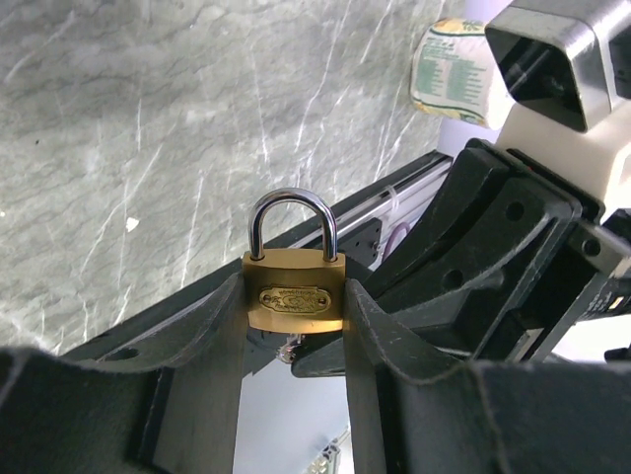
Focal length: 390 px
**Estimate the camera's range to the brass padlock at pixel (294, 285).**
137 mm.

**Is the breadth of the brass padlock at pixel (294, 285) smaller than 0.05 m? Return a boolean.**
True

